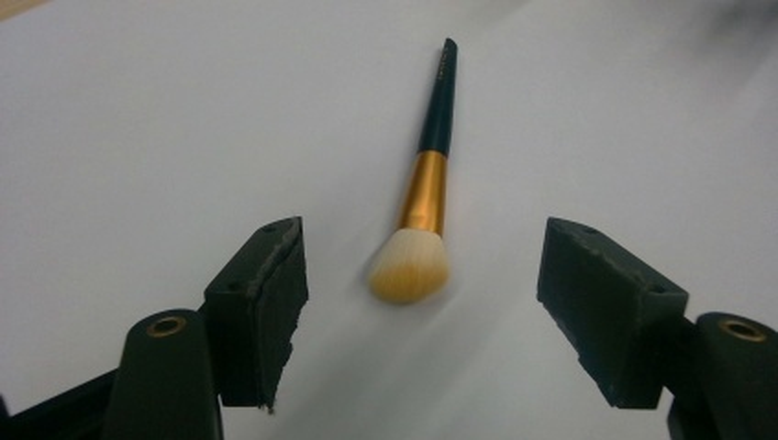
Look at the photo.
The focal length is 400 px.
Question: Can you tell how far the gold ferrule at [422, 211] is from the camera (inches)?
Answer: 7.4 inches

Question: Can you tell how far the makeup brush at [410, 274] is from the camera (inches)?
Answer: 6.7 inches

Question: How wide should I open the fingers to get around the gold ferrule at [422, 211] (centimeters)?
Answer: 1.8 centimeters

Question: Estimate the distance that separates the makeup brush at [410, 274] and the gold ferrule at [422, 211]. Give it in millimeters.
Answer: 33 millimeters

